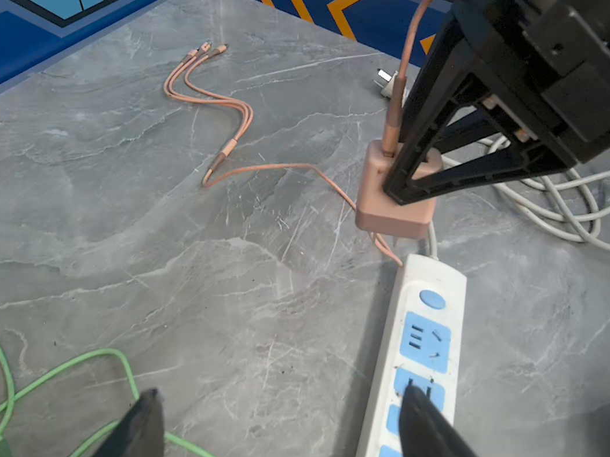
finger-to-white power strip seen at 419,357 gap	21.7cm
